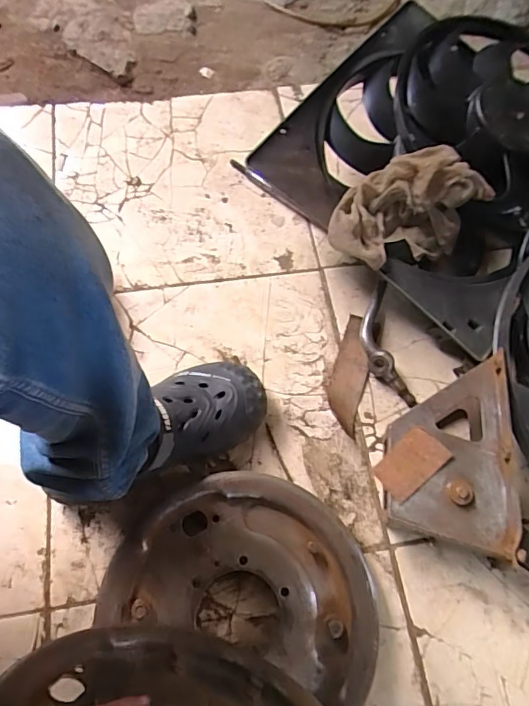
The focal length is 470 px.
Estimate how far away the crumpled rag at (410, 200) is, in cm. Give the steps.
Endpoints: (452, 147), (347, 256)
True size ≈ 21.2 cm
Size in pixels = √((452 - 347)² + (256 - 147)²) = 151 px
Distance from the camera = focal length · true size / size in pixels = 470 · 21.2 / 151 = 66.0 cm
